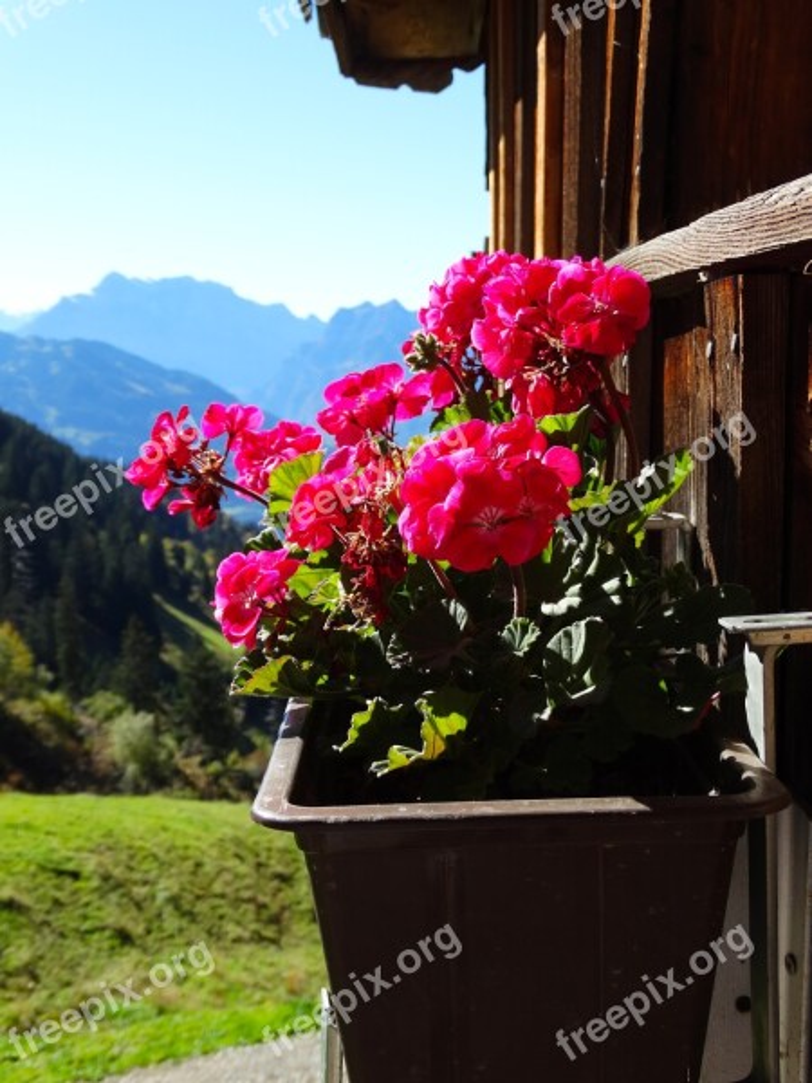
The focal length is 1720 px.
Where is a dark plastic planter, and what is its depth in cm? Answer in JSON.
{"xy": [516, 926], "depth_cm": 65.7}
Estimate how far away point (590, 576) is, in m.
0.742
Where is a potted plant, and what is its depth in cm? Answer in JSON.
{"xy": [489, 686], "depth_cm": 71.5}
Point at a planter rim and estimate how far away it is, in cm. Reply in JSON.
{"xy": [500, 811], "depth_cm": 63.5}
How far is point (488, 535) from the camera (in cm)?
64.0
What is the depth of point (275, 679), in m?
0.739
